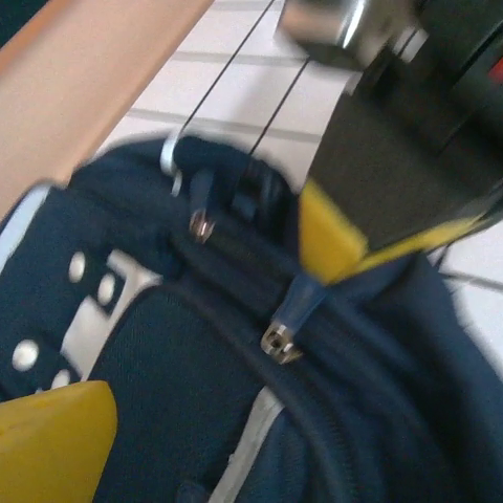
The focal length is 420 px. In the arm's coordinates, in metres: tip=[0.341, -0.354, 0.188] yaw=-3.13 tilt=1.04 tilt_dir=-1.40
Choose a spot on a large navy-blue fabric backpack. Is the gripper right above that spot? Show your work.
Large navy-blue fabric backpack: pixel (375, 423)
Where the gripper would land: (396, 469)
Error right in the picture ~ -0.002 m
Error up in the picture ~ 0.014 m
Picture right, in the arm's axes = (cos(yaw), sin(yaw)) = (cos(-3.13), sin(-3.13)) = (-1.000, -0.012)
Picture up, in the arm's axes = (-sin(yaw), cos(yaw)) = (0.012, -1.000)
Move = error right * picture right + error up * picture up = -0.002 * (-1.000, -0.012) + 0.014 * (0.012, -1.000) = (0.002, -0.014) m
Goal = tip + move = (0.341, -0.354) + (0.002, -0.014) = (0.343, -0.368) m
Length of the move = sqrt(0.002**2 + (-0.014)**2) = 0.014 m
Lined up (within 0.02 m)? 0.014 < 0.02, so yes
